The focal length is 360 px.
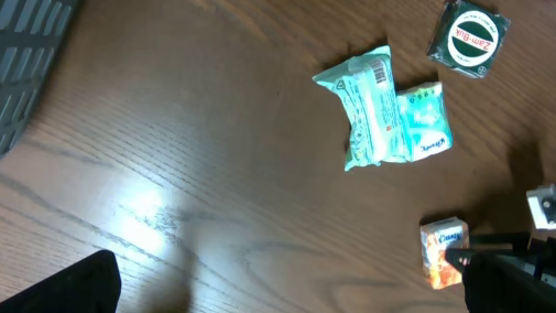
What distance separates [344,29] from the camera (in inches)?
14.28

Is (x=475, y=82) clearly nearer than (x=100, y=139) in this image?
No

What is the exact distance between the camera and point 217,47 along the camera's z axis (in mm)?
348

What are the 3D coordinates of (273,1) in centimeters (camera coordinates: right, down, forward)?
(-0.4, -15.2, 34.6)

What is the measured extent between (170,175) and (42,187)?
12.1 centimetres

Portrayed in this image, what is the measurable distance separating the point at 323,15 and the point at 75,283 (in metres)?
0.34

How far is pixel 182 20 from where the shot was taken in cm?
33.8

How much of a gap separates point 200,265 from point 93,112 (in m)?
0.19

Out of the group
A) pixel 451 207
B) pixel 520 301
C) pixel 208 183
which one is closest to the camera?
pixel 520 301

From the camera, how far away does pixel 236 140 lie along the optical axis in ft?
1.22

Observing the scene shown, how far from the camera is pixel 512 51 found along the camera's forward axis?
398mm

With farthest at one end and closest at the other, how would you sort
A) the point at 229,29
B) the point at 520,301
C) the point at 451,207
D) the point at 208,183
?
the point at 451,207
the point at 208,183
the point at 229,29
the point at 520,301

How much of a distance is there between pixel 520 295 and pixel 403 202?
35.9cm

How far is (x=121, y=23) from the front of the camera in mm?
331

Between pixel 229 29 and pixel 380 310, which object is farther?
pixel 380 310

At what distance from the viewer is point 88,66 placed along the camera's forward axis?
33.5 cm

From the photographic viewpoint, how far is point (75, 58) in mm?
332

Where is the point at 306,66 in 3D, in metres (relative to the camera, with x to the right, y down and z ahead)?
(0.030, -0.093, 0.365)

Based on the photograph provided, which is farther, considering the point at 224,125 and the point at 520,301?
the point at 224,125

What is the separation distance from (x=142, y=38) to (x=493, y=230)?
0.47m

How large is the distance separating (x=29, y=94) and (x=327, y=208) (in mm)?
306

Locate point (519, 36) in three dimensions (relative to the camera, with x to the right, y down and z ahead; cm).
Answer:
(27.7, -13.7, 39.5)

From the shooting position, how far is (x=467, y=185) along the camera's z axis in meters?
0.43
